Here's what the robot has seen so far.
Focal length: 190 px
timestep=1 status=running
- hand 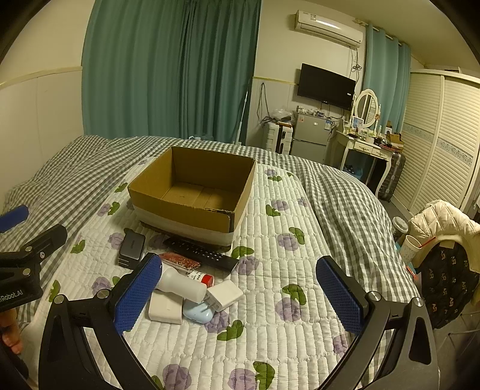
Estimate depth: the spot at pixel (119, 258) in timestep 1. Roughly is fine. About 269 millimeters
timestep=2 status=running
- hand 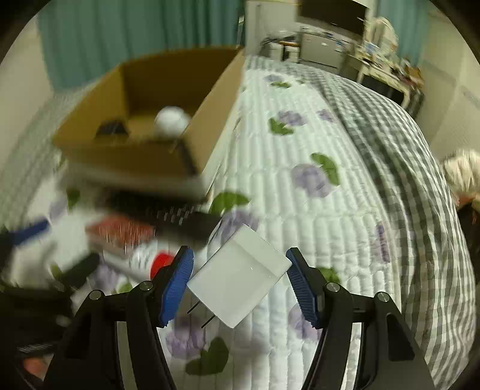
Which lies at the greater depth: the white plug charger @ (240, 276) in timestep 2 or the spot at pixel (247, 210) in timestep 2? The spot at pixel (247, 210) in timestep 2
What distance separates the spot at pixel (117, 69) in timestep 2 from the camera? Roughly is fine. About 199 millimeters
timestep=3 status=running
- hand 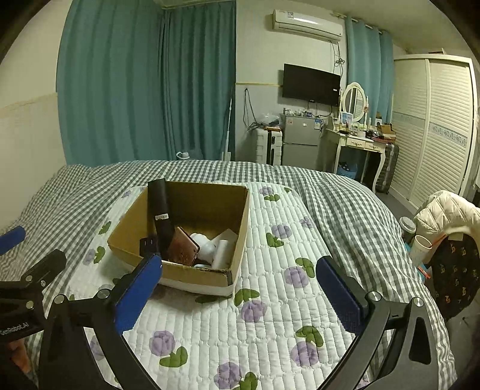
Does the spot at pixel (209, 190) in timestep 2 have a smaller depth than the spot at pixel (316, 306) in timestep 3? Yes
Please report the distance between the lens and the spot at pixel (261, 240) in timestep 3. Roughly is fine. About 383 millimeters
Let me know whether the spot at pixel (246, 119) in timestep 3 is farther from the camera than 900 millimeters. Yes
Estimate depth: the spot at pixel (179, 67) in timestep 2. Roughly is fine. About 215 millimeters
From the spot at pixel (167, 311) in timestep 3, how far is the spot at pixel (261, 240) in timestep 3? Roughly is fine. About 237 millimeters
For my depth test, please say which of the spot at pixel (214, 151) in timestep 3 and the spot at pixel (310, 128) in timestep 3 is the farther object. The spot at pixel (214, 151) in timestep 3
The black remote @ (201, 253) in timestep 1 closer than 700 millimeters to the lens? Yes
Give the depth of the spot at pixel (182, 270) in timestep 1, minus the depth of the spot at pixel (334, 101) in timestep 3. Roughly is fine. -1543 millimeters
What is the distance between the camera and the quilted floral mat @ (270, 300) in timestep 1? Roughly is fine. About 266 millimeters
